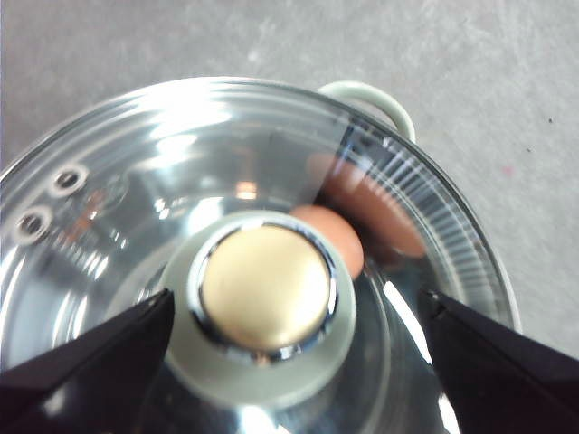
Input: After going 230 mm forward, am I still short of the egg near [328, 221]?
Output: no
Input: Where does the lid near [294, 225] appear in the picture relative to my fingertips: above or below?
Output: above
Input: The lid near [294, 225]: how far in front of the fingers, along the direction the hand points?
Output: 1.1 cm
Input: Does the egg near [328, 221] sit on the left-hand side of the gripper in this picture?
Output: no
